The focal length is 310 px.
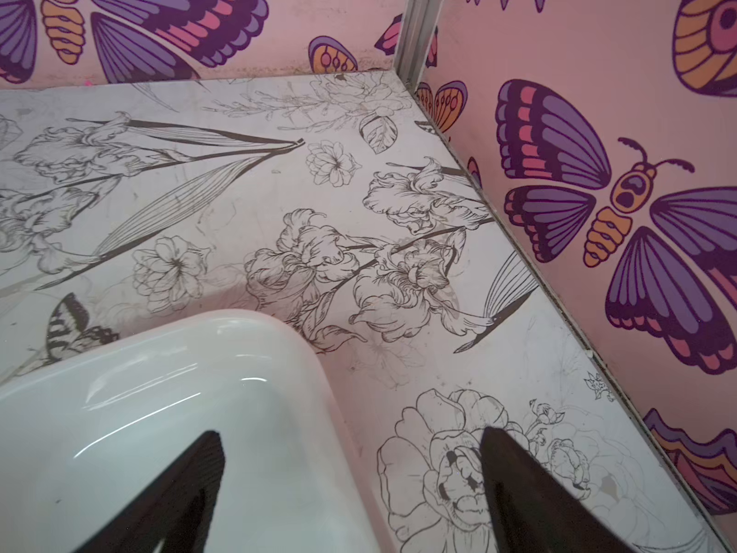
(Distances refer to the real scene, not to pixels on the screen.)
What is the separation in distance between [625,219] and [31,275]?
456 mm

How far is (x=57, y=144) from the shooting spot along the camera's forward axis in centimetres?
26.8

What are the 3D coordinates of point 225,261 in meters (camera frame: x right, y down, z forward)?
(-0.115, -0.011, 0.241)

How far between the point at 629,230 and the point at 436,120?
0.931 ft

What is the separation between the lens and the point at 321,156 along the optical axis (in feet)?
1.05

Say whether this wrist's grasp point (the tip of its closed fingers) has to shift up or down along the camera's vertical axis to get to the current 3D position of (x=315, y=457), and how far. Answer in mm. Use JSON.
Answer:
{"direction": "down", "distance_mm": 52}

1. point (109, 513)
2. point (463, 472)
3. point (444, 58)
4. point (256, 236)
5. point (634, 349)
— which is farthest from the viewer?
point (444, 58)

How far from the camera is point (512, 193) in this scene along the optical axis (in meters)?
0.36

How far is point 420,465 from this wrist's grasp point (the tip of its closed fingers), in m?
0.12

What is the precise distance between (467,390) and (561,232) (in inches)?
7.44

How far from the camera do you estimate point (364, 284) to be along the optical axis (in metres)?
0.25

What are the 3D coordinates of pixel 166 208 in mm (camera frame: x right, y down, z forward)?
(-173, -54, 255)

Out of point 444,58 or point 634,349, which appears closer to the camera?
point 634,349

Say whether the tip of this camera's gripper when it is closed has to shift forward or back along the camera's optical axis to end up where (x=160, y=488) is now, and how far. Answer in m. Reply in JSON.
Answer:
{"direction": "back", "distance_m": 0.027}

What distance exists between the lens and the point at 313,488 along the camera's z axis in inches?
7.05

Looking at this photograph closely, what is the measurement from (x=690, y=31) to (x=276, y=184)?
0.31 m

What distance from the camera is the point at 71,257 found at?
21.9 centimetres

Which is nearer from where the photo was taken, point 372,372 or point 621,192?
point 372,372

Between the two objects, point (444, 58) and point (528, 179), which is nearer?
point (528, 179)

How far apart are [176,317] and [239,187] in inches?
4.92

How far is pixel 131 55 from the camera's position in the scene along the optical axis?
33.8 cm

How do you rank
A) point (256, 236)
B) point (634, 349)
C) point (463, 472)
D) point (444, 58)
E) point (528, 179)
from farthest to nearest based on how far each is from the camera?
point (444, 58), point (528, 179), point (634, 349), point (256, 236), point (463, 472)

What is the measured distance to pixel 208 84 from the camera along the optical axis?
35.0 cm

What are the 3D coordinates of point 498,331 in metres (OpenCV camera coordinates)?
(0.103, 0.040, 0.254)

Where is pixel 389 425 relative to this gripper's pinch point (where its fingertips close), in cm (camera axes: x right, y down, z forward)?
(1.8, 4.1, 10.9)

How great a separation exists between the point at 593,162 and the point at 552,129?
50mm

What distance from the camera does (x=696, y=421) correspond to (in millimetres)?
251
